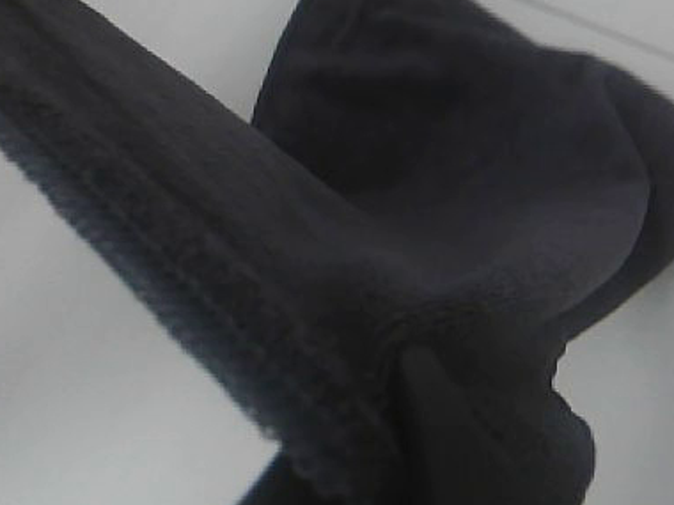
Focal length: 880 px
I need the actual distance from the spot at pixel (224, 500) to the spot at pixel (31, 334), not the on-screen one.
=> 0.146 m
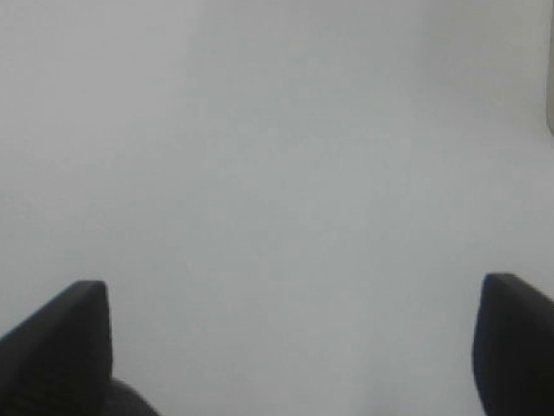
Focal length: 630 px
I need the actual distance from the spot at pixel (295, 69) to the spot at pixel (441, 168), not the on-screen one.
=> 0.115 m
